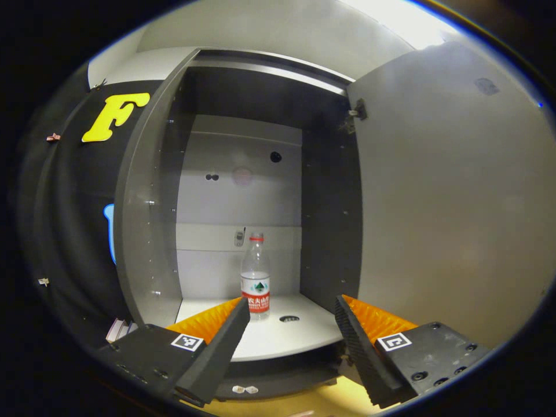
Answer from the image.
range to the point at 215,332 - 8.6 centimetres.
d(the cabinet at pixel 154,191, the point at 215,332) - 26.8 centimetres.
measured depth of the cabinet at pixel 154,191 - 26.0 centimetres.
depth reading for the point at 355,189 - 32.2 centimetres.
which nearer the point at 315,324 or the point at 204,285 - The point at 315,324.
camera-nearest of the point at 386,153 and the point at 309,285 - The point at 386,153.
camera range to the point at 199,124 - 47.8 centimetres.
